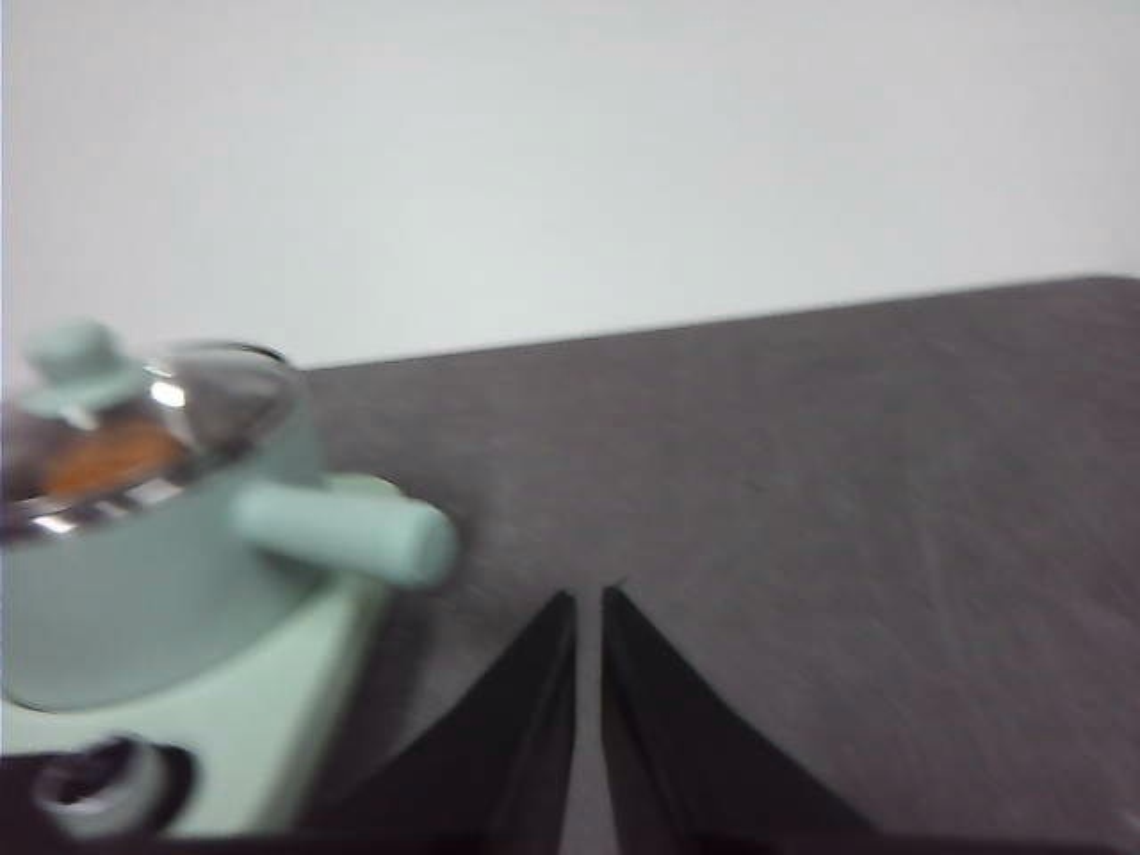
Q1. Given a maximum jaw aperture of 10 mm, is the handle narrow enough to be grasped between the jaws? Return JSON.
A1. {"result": false}

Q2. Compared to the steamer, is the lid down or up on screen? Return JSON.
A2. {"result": "up"}

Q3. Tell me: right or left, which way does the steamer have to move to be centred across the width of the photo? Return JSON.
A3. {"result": "right"}

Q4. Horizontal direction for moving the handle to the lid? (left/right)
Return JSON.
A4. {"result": "left"}

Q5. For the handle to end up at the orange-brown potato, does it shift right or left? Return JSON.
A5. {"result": "left"}

